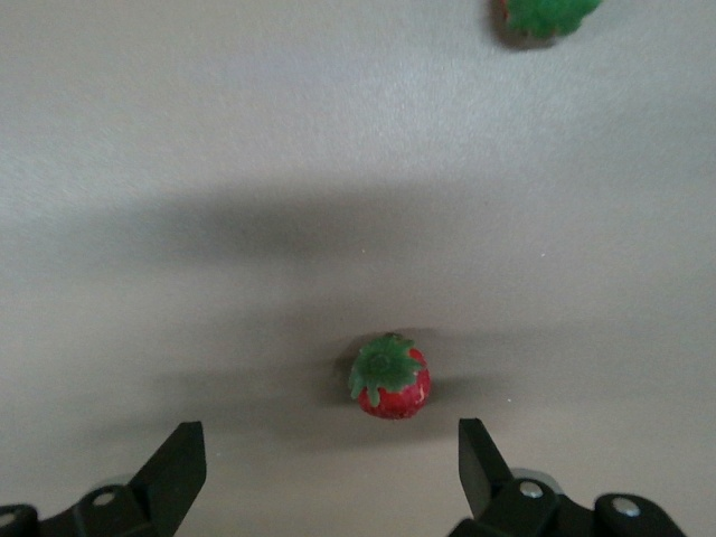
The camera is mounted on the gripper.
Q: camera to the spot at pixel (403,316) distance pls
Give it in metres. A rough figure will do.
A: 0.18
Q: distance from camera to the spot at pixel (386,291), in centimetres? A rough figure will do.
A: 18
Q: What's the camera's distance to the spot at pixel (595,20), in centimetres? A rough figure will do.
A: 15
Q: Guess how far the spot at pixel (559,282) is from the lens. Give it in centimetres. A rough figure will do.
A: 17
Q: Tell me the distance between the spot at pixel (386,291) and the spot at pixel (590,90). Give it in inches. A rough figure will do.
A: 4
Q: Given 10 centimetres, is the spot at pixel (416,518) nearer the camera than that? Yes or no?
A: no
